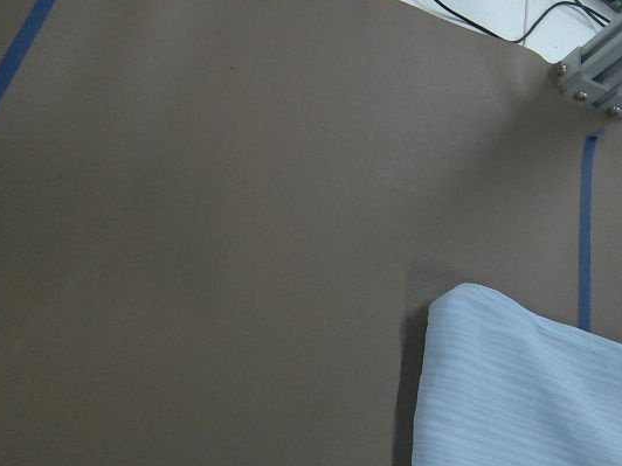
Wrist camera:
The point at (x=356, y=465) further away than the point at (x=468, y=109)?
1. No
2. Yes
1. No
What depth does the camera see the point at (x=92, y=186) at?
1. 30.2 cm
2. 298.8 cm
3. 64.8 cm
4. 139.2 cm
1. 30.2 cm
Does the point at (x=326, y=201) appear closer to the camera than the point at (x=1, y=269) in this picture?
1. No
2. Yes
1. No
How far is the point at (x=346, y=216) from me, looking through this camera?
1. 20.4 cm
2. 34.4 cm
2. 34.4 cm
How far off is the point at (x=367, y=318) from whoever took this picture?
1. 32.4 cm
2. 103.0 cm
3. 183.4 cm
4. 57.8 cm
1. 32.4 cm
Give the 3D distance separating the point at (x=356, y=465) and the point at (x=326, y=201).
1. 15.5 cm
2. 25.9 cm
1. 15.5 cm
